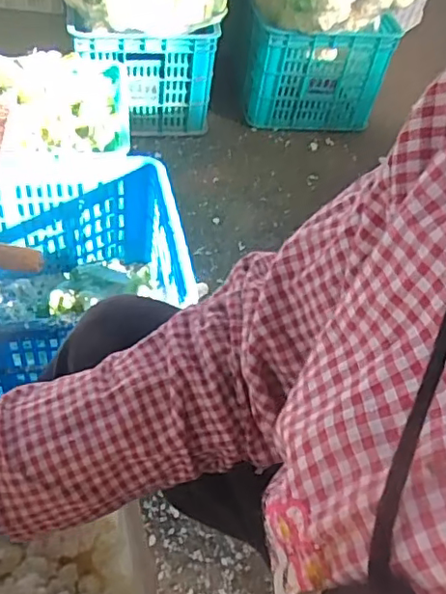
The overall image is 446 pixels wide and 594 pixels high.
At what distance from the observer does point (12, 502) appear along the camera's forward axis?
333 millimetres

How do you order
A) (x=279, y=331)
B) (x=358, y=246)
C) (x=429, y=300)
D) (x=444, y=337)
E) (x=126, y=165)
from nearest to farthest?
(x=444, y=337)
(x=429, y=300)
(x=358, y=246)
(x=279, y=331)
(x=126, y=165)

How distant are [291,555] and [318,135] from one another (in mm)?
1426

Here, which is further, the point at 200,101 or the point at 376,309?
the point at 200,101

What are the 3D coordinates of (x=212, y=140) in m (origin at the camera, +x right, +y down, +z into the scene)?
(-0.029, -0.401, 1.434)

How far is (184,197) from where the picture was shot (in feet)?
4.226

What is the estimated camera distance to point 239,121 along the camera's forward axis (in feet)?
4.894

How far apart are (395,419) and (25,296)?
0.925m

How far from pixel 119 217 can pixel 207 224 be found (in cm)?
28.3

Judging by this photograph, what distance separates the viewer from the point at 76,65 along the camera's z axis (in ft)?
3.515

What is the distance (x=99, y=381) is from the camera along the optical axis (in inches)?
14.42

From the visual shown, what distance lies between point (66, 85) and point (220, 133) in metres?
0.485

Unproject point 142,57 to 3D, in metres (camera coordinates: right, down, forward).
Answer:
(-0.181, -0.535, 1.234)

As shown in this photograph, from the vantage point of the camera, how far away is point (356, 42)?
1343 millimetres

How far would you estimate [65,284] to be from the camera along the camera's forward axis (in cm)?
97.7

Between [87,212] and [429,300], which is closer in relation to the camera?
[429,300]

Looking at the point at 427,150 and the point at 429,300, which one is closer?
the point at 429,300

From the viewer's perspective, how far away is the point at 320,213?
0.329 m

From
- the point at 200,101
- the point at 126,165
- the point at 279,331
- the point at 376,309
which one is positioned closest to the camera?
the point at 376,309

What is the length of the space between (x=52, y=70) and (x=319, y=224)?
33.97 inches

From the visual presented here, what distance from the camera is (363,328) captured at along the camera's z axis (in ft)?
0.766

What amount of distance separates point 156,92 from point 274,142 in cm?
34.0

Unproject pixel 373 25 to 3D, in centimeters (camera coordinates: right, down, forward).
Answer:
(34.8, -63.8, 134.8)
